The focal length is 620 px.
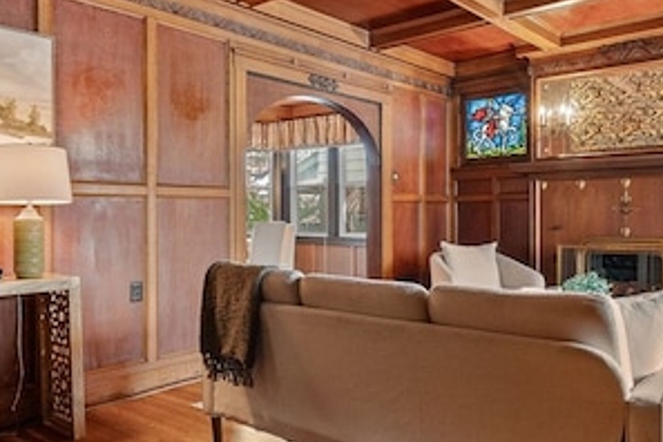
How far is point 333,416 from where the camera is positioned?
2.43m

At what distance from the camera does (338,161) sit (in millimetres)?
7821

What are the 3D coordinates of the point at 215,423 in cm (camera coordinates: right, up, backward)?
(-56, -98, -299)

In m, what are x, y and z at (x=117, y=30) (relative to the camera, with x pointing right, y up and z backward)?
(-1.34, 1.19, -3.99)

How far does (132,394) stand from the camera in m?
3.99

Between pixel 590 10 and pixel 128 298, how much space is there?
430 centimetres

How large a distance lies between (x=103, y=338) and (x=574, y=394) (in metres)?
3.03

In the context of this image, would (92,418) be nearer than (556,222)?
Yes

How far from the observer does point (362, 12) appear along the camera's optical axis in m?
5.27

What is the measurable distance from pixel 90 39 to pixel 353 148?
13.7ft

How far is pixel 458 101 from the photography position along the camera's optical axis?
6.94 m

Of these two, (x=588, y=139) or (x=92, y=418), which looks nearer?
(x=92, y=418)

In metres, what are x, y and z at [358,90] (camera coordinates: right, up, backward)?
(0.26, 1.21, -5.81)

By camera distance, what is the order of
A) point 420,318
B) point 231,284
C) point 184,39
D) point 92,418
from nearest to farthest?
point 420,318
point 231,284
point 92,418
point 184,39

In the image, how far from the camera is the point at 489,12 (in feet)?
15.5

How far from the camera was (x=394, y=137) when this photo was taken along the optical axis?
20.4 feet

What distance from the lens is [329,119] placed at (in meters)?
7.47

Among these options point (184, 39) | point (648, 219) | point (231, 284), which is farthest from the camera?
point (648, 219)

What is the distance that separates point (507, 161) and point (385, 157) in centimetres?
141

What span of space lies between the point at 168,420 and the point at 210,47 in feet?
8.46

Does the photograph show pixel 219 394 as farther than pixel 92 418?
No

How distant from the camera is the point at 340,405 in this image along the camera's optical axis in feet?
7.89

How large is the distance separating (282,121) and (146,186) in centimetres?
410
